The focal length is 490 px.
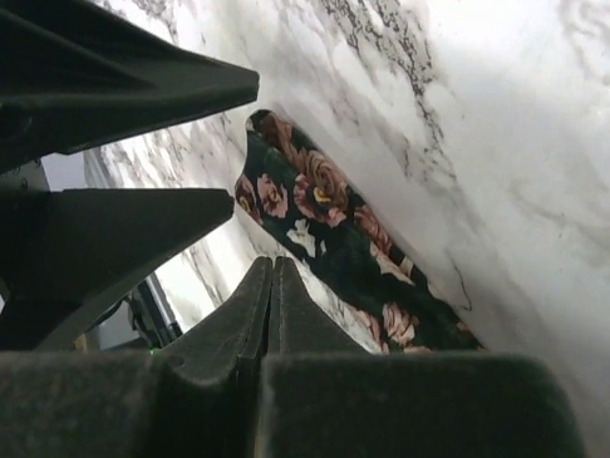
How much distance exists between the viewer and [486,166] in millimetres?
122

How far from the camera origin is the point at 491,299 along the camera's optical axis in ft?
0.43

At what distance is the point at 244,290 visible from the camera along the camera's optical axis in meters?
0.12

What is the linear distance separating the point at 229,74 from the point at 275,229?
58mm

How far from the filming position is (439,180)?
0.14m

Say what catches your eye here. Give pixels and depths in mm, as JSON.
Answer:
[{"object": "necktie", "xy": [323, 220], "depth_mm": 160}]

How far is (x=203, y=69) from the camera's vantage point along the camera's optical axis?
0.14 m

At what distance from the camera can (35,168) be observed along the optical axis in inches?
7.62

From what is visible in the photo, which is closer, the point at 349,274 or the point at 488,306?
the point at 488,306

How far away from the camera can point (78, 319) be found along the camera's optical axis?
0.18 metres

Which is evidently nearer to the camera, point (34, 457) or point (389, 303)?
point (34, 457)

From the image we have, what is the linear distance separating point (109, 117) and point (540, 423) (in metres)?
0.11

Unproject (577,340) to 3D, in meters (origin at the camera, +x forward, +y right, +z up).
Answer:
(0.113, 0.062, -0.025)

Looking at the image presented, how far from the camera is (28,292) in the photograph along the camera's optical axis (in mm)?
177

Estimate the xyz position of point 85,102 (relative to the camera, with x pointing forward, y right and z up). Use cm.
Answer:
(11.2, -5.1, 3.0)

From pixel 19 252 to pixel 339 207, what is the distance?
12.2 centimetres

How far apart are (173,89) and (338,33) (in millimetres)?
59

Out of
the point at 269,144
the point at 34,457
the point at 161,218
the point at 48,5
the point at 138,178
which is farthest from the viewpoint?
the point at 138,178
